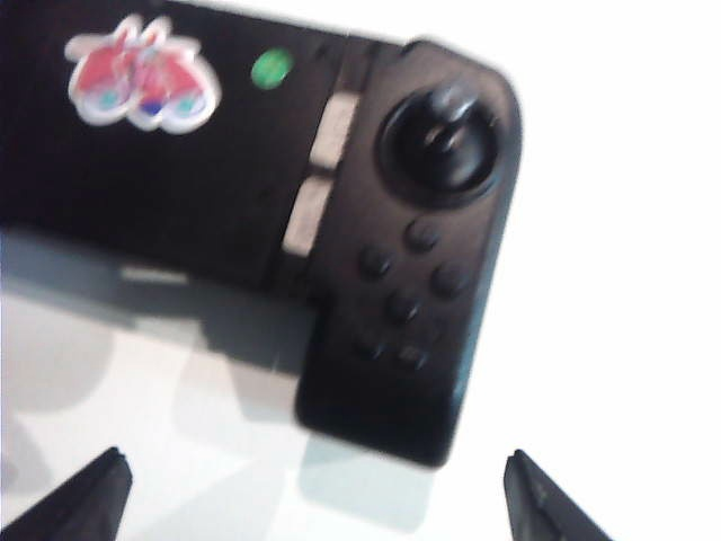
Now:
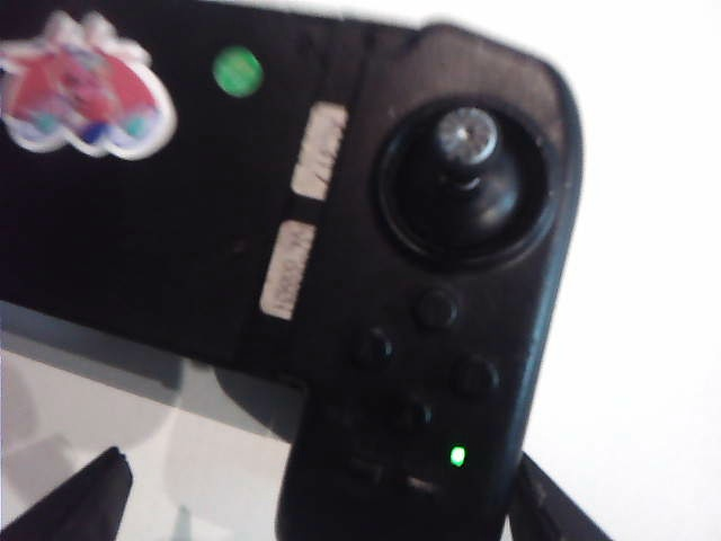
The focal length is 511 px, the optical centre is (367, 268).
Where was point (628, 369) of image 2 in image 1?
[560, 310]
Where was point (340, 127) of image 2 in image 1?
[351, 110]
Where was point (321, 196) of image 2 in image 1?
[335, 162]
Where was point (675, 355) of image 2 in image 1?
[595, 299]
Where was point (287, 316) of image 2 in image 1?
[308, 246]
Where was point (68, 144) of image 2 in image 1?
[122, 120]
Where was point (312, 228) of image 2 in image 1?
[328, 185]
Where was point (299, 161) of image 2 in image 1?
[318, 135]
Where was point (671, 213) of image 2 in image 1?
[591, 193]
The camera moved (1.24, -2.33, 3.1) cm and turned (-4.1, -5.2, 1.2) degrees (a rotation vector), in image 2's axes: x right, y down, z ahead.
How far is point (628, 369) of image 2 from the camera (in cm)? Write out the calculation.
In image 1: (560, 310)
Lens distortion: small
With the camera's turn undone = (560, 310) rotated by (4.1, 5.2, -1.2) degrees = (615, 270)
Disparity in y = 270 - 369 = -99 px
Pixels from centre = 270 - 268 = 2 px
Depth = (focal length · move down - pixels from centre · move ahead) / disparity = (511 · (-2.33) - 2 · 3.1) / (-99) = (-1190.63 - 6.2) / (-99) = -1196.83 / (-99) = 12.1 cm
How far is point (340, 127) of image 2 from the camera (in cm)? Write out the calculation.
In image 1: (351, 110)
Lens distortion: small
With the camera's turn undone = (351, 110) rotated by (4.1, 5.2, -1.2) degrees = (394, 69)
Disparity in y = 69 - 127 = -58 px
Pixels from centre = 69 - 268 = -199 px
Depth = (focal length · move down - pixels from centre · move ahead) / disparity = (511 · (-2.33) - (-199) · 3.1) / (-58) = (-1190.63 - (-616.9)) / (-58) = -573.73 / (-58) = 9.9 cm
